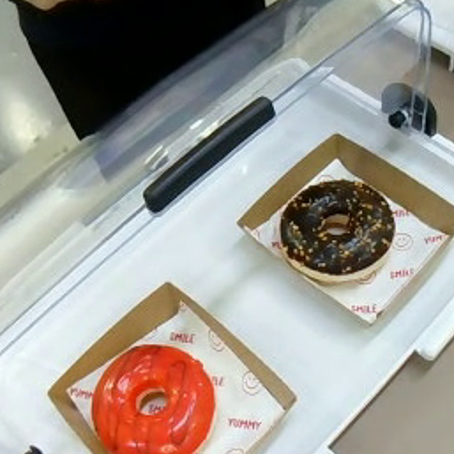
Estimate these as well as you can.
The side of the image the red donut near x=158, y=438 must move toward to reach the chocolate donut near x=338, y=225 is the right.
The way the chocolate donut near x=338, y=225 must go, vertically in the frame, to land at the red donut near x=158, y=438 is down.
